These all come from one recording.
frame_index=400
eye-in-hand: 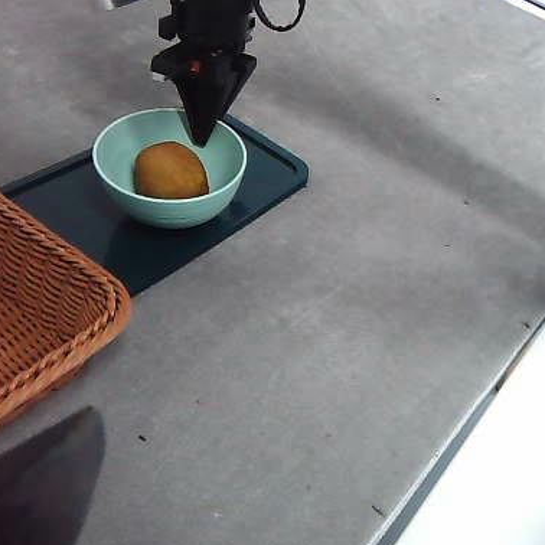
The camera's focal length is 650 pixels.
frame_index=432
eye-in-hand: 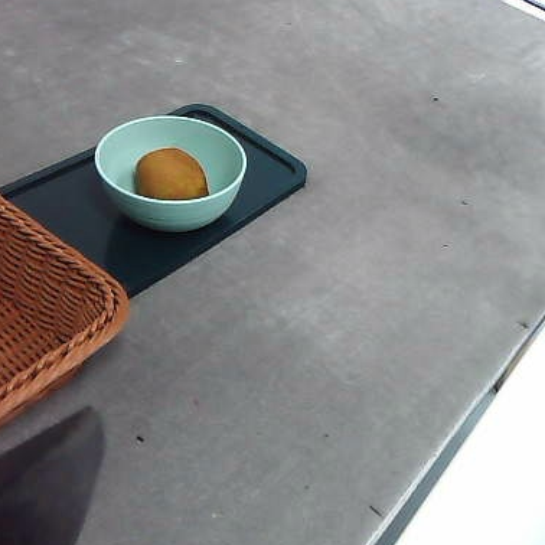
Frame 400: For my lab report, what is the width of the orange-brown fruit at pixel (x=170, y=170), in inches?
2.2 inches

